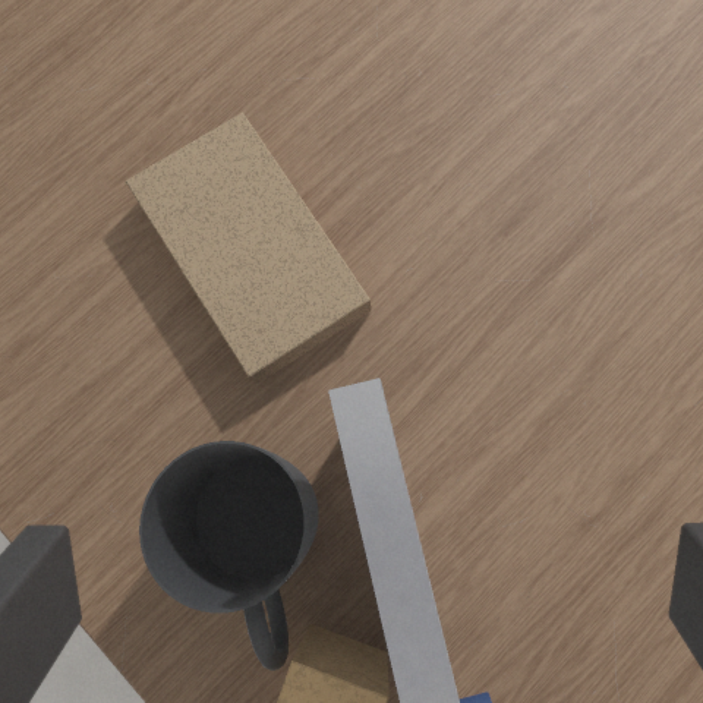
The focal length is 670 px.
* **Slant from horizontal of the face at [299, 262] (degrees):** 0
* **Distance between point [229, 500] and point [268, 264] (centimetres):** 15.0
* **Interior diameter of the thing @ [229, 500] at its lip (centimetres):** 7.9
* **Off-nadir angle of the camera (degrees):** 12
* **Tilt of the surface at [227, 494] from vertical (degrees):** 90
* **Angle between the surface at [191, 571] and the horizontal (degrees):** 88
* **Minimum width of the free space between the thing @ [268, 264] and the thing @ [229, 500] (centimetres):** 4.4
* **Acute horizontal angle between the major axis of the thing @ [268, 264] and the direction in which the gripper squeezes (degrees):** 57
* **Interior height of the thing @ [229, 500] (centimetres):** 9.1
